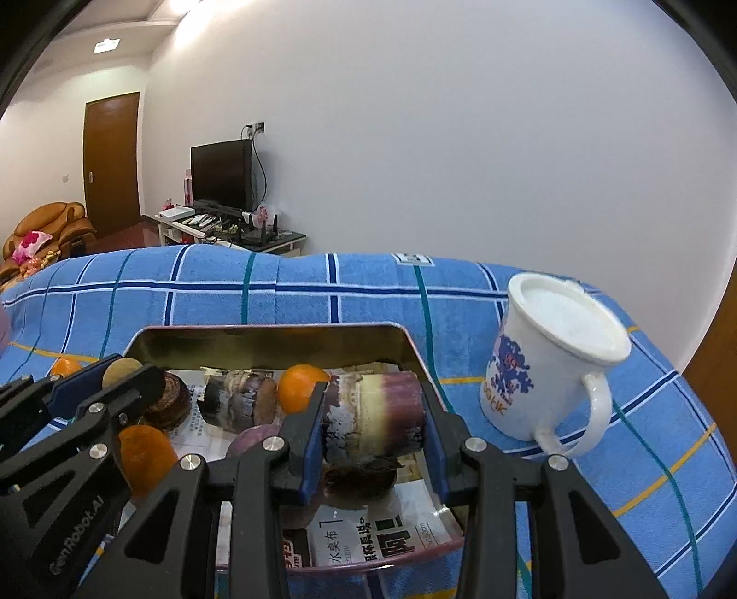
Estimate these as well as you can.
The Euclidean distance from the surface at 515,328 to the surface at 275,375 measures 17.0 cm.
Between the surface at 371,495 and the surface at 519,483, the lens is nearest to the surface at 519,483.
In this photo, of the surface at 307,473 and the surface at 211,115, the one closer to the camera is the surface at 307,473.
